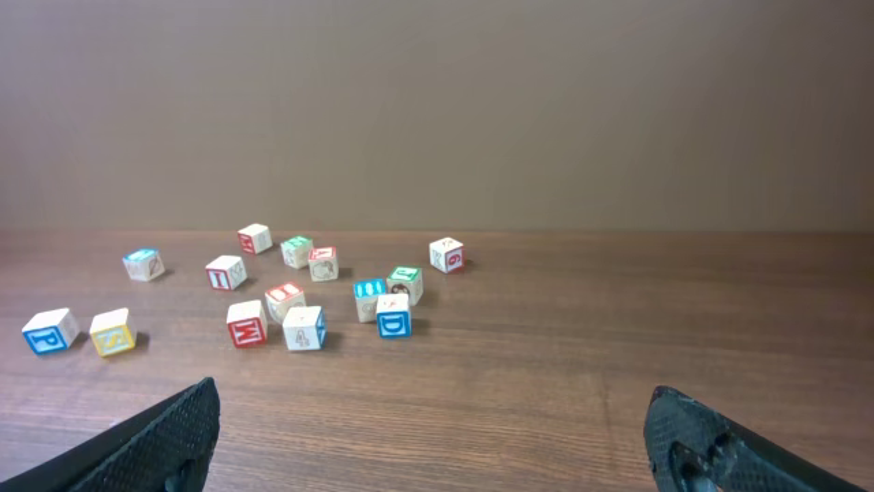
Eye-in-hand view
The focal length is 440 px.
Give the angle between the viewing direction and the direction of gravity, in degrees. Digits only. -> 64
